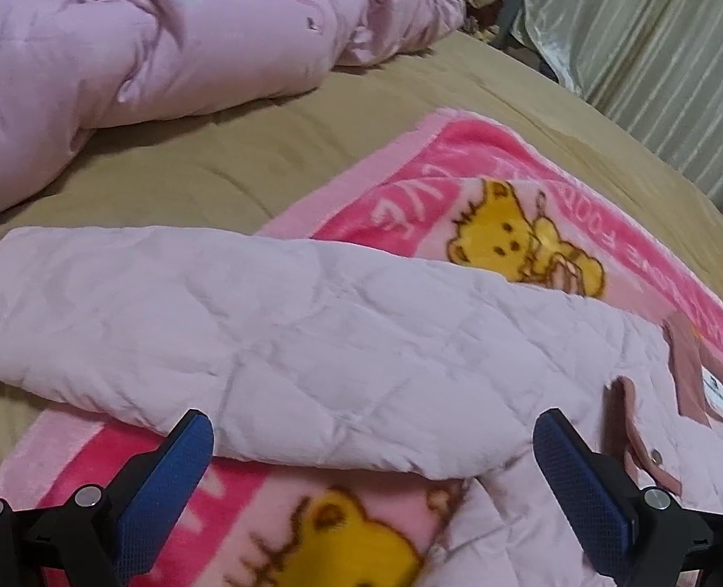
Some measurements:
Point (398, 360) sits 226 millimetres from the camera.
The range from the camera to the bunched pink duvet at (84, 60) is 224 millimetres.
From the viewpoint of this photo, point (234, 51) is 347 millimetres away.
